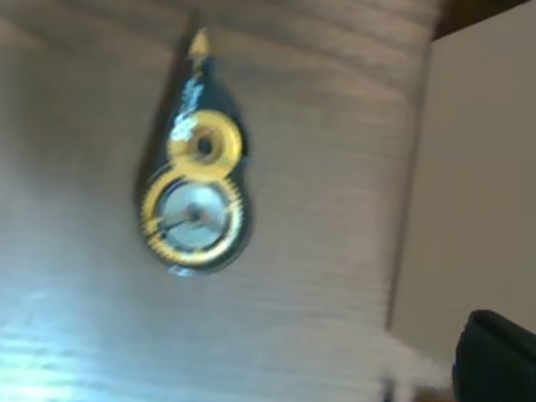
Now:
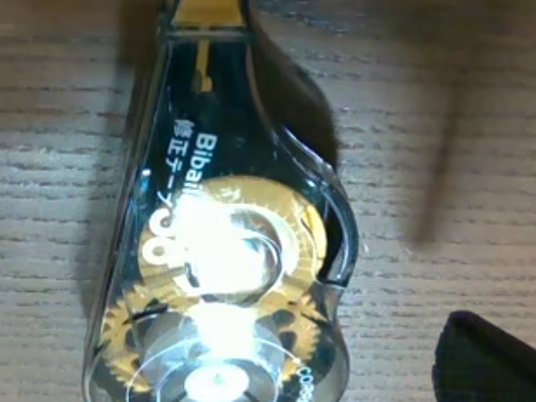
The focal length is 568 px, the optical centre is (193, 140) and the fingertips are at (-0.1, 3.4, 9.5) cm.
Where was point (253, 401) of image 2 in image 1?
[207, 225]
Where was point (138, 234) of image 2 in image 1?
[169, 129]
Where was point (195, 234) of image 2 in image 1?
[191, 129]
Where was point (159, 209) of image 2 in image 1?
[178, 117]
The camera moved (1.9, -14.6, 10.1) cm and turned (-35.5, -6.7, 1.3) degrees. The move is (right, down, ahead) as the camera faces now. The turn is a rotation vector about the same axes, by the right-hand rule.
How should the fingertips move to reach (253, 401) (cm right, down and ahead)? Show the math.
Match in image 1: (207, 225)
Lens distortion: small
Corrected for the turn = (207, 225) rotated by (35.5, 6.7, -1.3) degrees = (279, -152)
Parallax in y = -152 - 401 = -553 px
Pixels from centre = -152 - 140 = -292 px
Depth = (focal length · move down - pixels from centre · move ahead) / parallax = (568 · (-14.6) - (-292) · 10.1) / (-553) = (-8292.8 - (-2949.2)) / (-553) = -5343.6 / (-553) = 9.7 cm
Right of the camera = (x - centre x) · depth / focal length = (253 - 193) · 9.7 / 568 = 1.0 cm
Down from the camera = (y - centre y) · depth / focal length = (401 - 140) · 9.7 / 568 = 4.5 cm
Offset = (right, down, depth) - fingertips = (1.0, 4.5, 9.7) - (-0.1, 3.4, 9.5) = (1.1, 1.1, 0.2) cm
Would closing now pinch that exact spot? maybe
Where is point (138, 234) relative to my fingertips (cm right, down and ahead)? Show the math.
Match in image 1: (169, 129)
Lens distortion: small
Corrected for the turn = (169, 129) rotated by (35.5, 6.7, -1.3) degrees = (235, -283)
Parallax in y = -283 - 234 = -517 px
Pixels from centre = -283 - 140 = -423 px
Depth = (focal length · move down - pixels from centre · move ahead) / parallax = (568 · (-14.6) - (-423) · 10.1) / (-517) = (-8292.8 - (-4272.3)) / (-517) = -4020.5 / (-517) = 7.8 cm
Right of the camera = (x - centre x) · depth / focal length = (138 - 193) · 7.8 / 568 = -0.8 cm
Down from the camera = (y - centre y) · depth / focal length = (234 - 140) · 7.8 / 568 = 1.3 cm
Offset = (right, down, depth) - fingertips = (-0.8, 1.3, 7.8) - (-0.1, 3.4, 9.5) = (-0.7, -2.1, -1.7) cm
Would closing now pinch that exact spot? no
